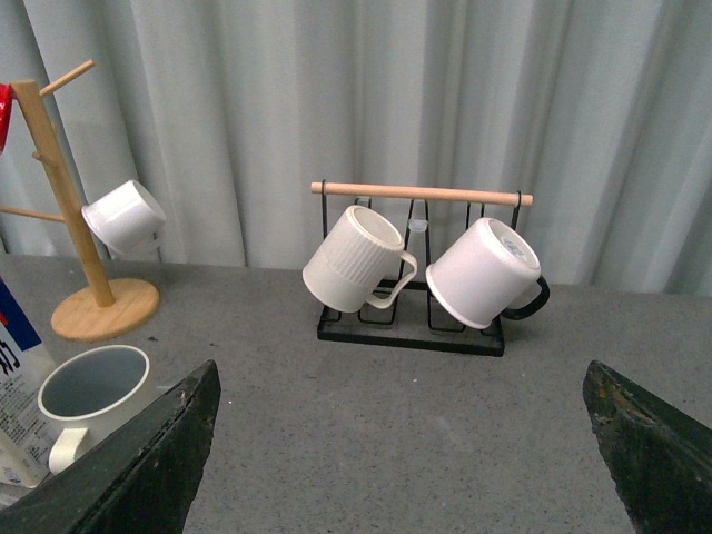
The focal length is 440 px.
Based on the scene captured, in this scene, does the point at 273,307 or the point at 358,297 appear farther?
the point at 273,307

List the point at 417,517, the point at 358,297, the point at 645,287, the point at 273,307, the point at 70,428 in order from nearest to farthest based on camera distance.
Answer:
1. the point at 70,428
2. the point at 417,517
3. the point at 358,297
4. the point at 273,307
5. the point at 645,287

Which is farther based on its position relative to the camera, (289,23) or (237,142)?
(237,142)

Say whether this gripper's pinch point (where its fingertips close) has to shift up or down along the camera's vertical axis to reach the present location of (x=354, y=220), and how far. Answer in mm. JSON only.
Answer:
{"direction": "up", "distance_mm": 76}

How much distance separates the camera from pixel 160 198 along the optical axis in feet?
2.180

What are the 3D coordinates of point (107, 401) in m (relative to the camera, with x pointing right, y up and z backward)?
(-0.230, -0.119, -0.406)

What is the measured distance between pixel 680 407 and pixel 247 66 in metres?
0.626

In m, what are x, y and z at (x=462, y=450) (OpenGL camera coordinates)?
(0.098, -0.165, -0.409)

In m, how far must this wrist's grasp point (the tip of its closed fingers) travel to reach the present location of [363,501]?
0.315

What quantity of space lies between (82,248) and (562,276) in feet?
2.173

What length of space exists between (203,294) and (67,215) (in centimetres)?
19.5

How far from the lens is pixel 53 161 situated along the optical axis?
0.476m

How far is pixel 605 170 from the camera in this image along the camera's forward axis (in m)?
0.574

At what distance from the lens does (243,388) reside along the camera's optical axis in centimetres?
47.6

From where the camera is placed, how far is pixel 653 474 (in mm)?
78

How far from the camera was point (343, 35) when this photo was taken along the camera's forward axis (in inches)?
20.82

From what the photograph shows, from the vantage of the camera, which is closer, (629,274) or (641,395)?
(641,395)

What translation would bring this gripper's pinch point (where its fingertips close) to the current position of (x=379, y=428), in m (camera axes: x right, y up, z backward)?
(0.015, -0.130, -0.329)

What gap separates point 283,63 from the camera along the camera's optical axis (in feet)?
1.758

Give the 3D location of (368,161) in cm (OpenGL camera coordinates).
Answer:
(1.7, 15.5, -62.0)

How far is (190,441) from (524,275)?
0.403m

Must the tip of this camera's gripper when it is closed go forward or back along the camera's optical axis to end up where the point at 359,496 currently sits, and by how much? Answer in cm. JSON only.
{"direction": "forward", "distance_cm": 27.0}

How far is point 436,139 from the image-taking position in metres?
0.598

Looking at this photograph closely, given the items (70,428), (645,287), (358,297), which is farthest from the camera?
(645,287)

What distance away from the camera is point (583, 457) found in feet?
1.319

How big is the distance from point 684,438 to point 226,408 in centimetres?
43.8

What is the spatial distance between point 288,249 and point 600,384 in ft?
2.007
